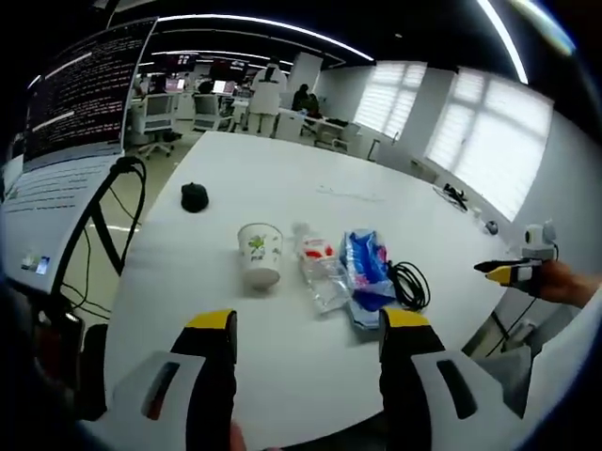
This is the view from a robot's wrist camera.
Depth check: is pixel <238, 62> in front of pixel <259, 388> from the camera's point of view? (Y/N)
N

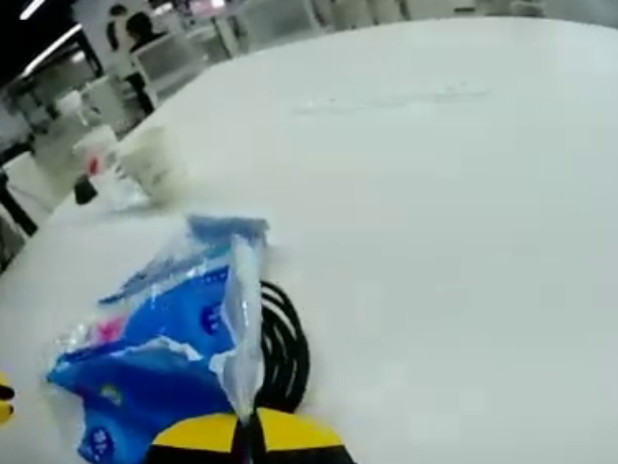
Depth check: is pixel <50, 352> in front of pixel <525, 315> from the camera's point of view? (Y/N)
N

